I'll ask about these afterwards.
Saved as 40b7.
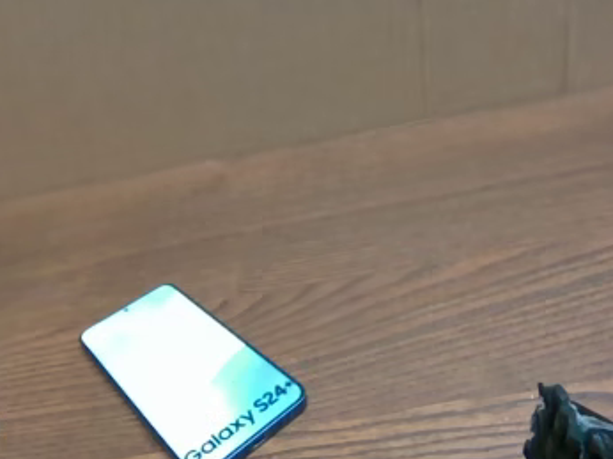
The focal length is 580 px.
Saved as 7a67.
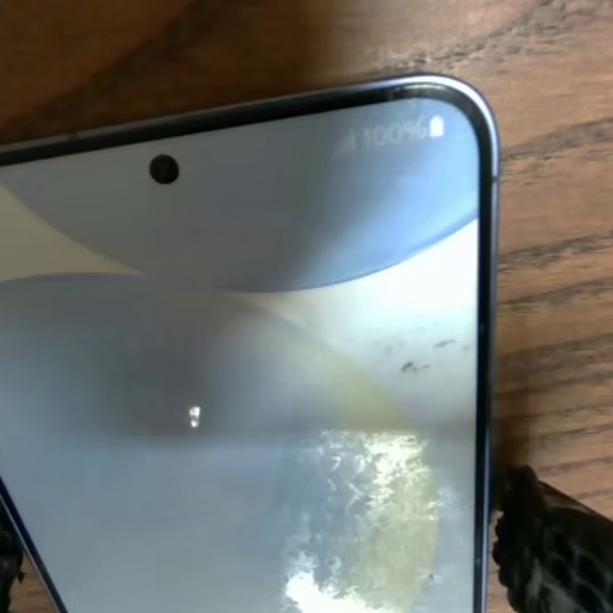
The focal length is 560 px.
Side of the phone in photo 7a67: left.
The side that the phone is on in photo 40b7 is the left.
